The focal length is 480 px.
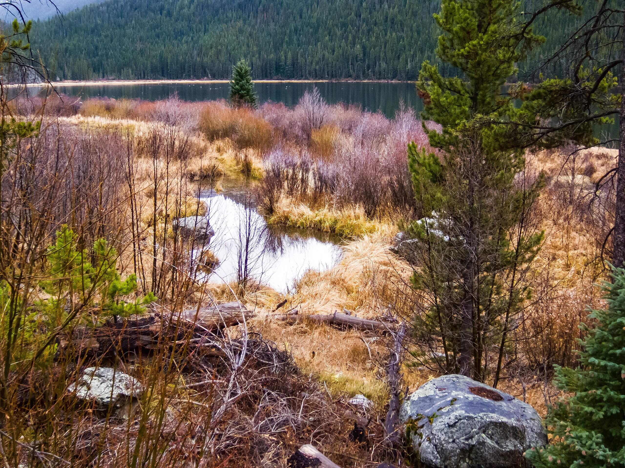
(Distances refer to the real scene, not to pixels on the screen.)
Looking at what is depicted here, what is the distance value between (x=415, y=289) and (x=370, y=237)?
229 inches

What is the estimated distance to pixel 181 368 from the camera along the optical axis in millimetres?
1816

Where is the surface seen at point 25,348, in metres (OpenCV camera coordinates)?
(-1.39, 0.56, 2.34)

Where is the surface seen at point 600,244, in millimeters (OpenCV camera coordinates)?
(4433, 163, 7398)

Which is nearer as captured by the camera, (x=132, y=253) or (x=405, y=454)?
(x=405, y=454)

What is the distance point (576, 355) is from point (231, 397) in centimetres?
369

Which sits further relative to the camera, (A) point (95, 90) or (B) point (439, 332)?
(A) point (95, 90)

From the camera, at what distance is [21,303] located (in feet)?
6.59

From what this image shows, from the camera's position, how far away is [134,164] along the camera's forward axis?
12.6 m

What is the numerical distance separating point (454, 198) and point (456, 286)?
807 millimetres

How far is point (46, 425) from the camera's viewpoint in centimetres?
199

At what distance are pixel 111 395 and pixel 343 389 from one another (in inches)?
122

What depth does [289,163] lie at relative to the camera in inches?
568

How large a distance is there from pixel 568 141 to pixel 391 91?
2386 inches

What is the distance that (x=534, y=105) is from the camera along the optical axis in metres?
4.97

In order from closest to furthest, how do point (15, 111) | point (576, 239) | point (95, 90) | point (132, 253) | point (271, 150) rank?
point (15, 111)
point (132, 253)
point (576, 239)
point (271, 150)
point (95, 90)

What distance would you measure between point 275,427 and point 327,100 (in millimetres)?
50951

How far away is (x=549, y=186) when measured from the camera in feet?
42.9

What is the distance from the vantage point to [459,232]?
4297 mm

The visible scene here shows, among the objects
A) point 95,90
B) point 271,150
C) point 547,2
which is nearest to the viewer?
point 547,2

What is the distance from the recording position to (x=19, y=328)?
2.25 meters

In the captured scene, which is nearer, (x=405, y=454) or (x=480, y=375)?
(x=405, y=454)

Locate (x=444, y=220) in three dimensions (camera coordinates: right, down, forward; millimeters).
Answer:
(1252, -131, 4566)
